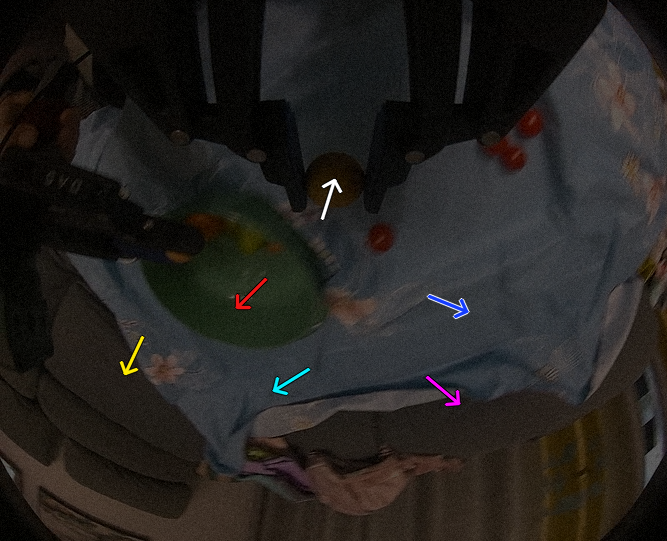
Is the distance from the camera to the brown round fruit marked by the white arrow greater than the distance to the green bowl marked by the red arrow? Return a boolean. False
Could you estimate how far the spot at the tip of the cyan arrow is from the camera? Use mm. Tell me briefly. About 552 millimetres.
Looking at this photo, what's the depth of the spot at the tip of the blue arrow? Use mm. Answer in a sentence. That's 338 millimetres.
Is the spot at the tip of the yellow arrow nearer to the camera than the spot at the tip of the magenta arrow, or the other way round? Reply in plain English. Should be the spot at the tip of the magenta arrow.
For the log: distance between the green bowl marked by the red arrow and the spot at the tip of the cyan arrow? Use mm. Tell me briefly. Roughly 319 millimetres in a straight line.
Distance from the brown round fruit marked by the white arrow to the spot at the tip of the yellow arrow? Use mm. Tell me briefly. About 793 millimetres, straight-line.
